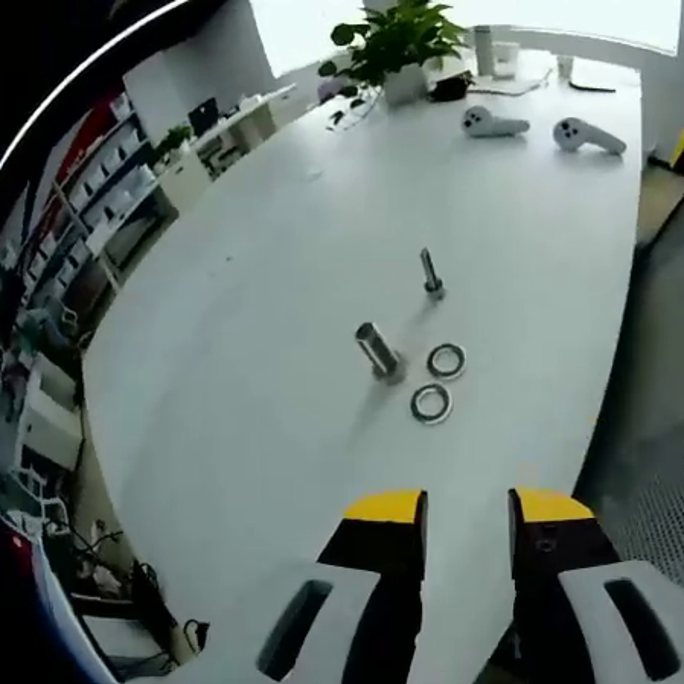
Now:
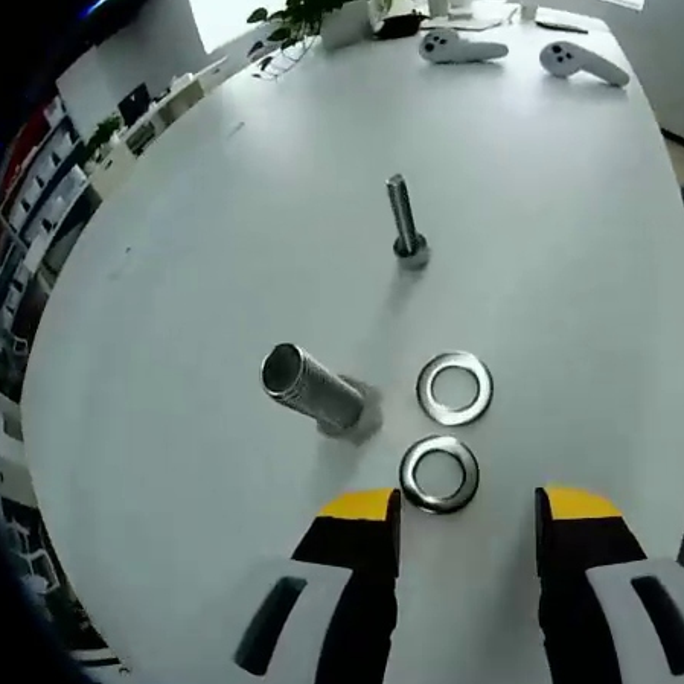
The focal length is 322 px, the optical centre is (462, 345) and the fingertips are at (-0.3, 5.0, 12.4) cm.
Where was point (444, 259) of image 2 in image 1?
[455, 297]
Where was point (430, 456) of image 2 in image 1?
[429, 394]
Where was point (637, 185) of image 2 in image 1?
[602, 251]
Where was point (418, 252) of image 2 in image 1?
[438, 289]
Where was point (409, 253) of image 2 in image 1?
[433, 289]
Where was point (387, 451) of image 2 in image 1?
[406, 391]
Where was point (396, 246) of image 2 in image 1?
[426, 285]
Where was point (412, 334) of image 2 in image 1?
[429, 335]
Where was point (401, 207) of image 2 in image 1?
[427, 266]
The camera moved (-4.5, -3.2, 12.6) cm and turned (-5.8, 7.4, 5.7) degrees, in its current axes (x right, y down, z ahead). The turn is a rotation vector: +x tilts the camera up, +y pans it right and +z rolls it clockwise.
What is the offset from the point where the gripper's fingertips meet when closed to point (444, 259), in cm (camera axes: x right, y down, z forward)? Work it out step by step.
Match in image 1: (455, 297)
Lens distortion: small
Without the rotation = (455, 297) rotated by (5.8, -7.4, -5.7) degrees = (406, 265)
Parallax in x = 406 - 444 = -38 px
Pixels from centre = 406 - 462 = -56 px
Depth = (focal length * move right - pixels from centre * move ahead) / parallax = (322 * (-4.5) - (-56) * 12.6) / (-38) = (-1449 - (-705.6)) / (-38) = -743.4 / (-38) = 19.6 cm
Right of the camera: about -1.2 cm
Down from the camera: about -5.4 cm
Offset = (right, down, depth) - fingertips = (-1.2, -5.4, 19.6) - (-0.3, 5.0, 12.4) = (-0.9, -10.4, 7.2) cm
Is that point where the fingertips would close? no
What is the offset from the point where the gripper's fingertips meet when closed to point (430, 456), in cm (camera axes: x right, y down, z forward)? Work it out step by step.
Match in image 1: (429, 394)
Lens distortion: small
Without the rotation = (429, 394) rotated by (5.8, -7.4, -5.7) degrees = (390, 367)
Parallax in y = 367 - 456 = -89 px
Pixels from centre = 367 - 345 = 22 px
Depth = (focal length * move down - pixels from centre * move ahead) / parallax = (322 * (-3.2) - 22 * 12.6) / (-89) = (-1030.4 - 277.2) / (-89) = -1307.6 / (-89) = 14.7 cm
Right of the camera: about -1.5 cm
Down from the camera: about 5.3 cm
Offset = (right, down, depth) - fingertips = (-1.5, 5.3, 14.7) - (-0.3, 5.0, 12.4) = (-1.2, 0.3, 2.3) cm
Is that point where the fingertips would close? no
